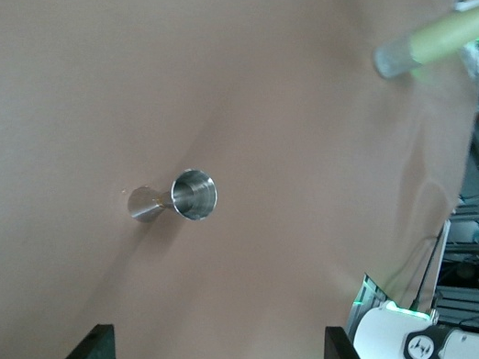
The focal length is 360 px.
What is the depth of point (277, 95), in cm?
57.1
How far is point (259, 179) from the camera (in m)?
0.530
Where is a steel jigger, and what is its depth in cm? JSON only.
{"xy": [190, 196], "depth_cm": 35.6}
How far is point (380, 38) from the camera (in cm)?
79.2
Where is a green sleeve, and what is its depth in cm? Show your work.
Position in the image: (447, 39)
Opposite edges: (451, 13), (465, 43)
Size in pixels = √((465 - 451)² + (43 - 13)²) = 33 px
True size ≈ 6.0 cm
Depth = focal length × true size / size in pixels = 360 × 6.0 / 33 = 65.5 cm
